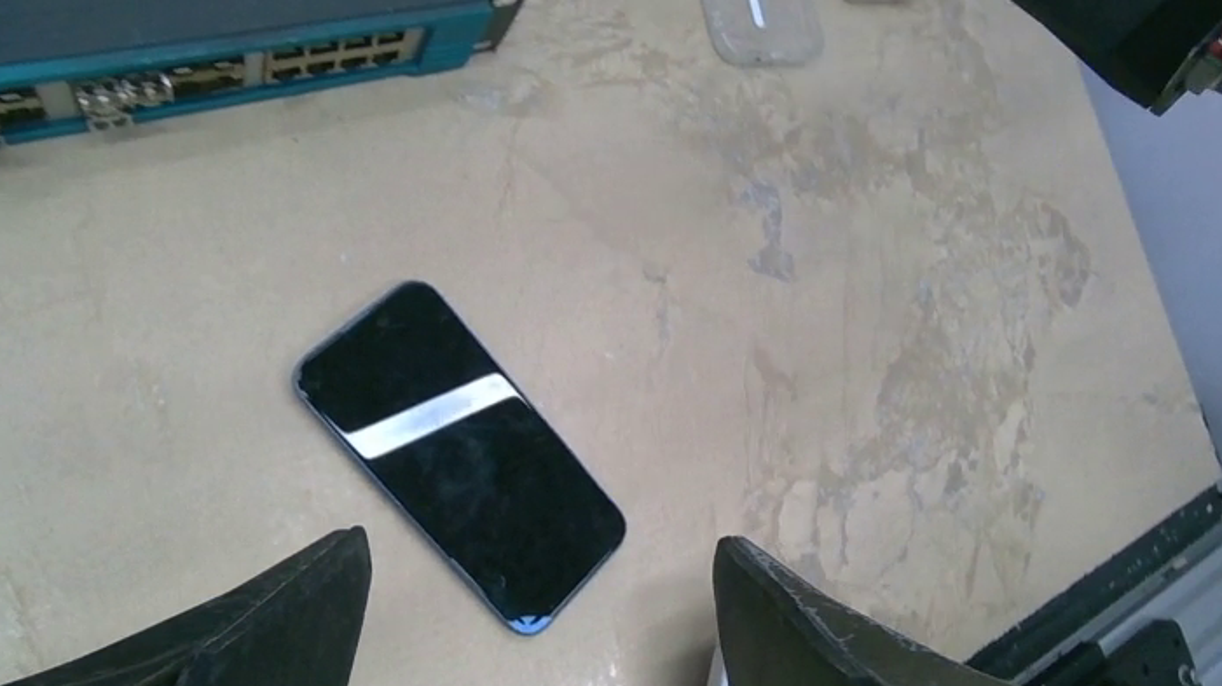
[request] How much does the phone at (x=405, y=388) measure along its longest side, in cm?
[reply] 14.5
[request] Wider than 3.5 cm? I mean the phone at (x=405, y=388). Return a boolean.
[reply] True
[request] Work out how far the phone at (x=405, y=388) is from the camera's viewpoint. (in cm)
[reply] 30.3
